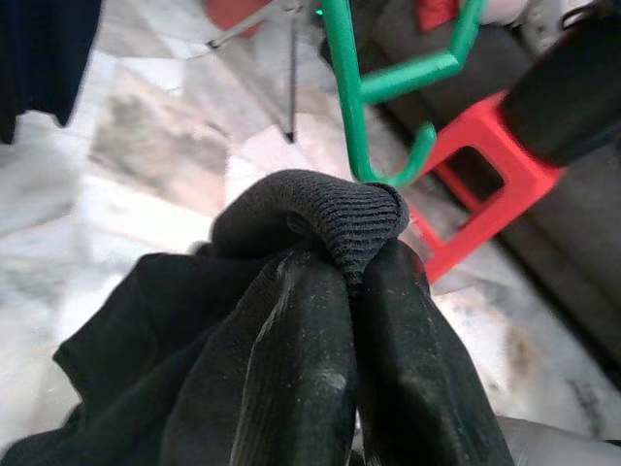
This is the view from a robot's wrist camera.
Which one is deeper in the image, point (443, 329) or point (547, 166)?
(1) point (547, 166)
(2) point (443, 329)
(1) point (547, 166)
Compute the depth of point (17, 110) in camera coordinates.
(1) 401 cm
(2) 125 cm
(3) 224 cm
(4) 70 cm
(4) 70 cm
Who is nearer to the camera, point (43, 320) or point (336, 236)?
(1) point (336, 236)
(2) point (43, 320)
(1) point (336, 236)
What distance is point (103, 151) from the camera at?
(1) 64 cm
(2) 44 cm
(3) 131 cm
(4) 91 cm
(4) 91 cm
Can you tell if point (34, 240) is more than 120 cm away from the camera?
(1) No
(2) Yes
(1) No
